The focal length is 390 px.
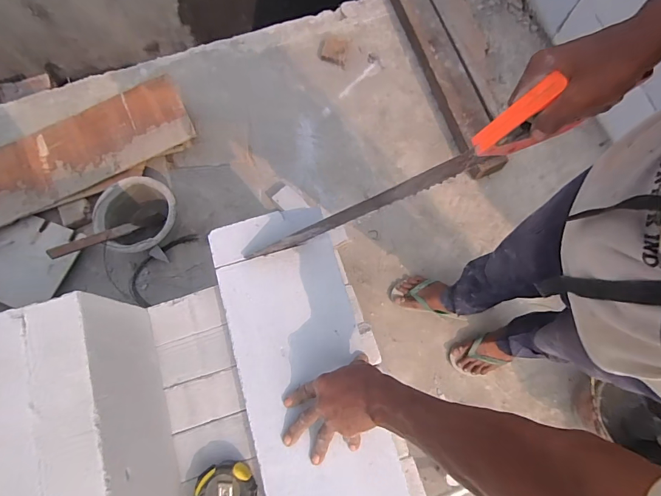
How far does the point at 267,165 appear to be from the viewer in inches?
57.45

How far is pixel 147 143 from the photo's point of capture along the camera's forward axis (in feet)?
4.701

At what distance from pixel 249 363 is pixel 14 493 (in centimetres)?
31.4

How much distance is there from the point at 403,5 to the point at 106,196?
1.358 metres

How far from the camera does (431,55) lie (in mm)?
1518

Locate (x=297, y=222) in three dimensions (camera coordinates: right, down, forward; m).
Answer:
(-0.058, -0.044, 0.688)

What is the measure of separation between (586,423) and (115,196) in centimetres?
162.8

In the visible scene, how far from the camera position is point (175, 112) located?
1415mm

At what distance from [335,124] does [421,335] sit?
0.841 m

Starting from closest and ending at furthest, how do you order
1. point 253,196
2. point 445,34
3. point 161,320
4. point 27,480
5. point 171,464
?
point 27,480, point 171,464, point 161,320, point 253,196, point 445,34

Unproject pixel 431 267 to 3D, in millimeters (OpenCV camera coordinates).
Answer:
(350, 68, 1352)

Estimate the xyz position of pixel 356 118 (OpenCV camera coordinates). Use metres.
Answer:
(0.103, -0.502, 1.518)

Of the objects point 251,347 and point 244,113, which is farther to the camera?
point 244,113

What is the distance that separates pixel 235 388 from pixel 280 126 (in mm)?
1077

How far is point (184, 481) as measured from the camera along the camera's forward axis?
2.124 feet

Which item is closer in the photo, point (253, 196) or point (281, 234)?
point (281, 234)

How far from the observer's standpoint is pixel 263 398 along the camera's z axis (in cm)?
60.0

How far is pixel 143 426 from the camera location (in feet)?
2.121

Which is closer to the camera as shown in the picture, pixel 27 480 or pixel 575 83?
pixel 575 83

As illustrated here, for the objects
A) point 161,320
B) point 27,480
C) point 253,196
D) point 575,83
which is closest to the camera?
point 575,83

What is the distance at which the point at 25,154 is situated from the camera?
1.478 meters

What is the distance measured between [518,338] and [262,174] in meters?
1.001

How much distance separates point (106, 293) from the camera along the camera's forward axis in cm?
133.2
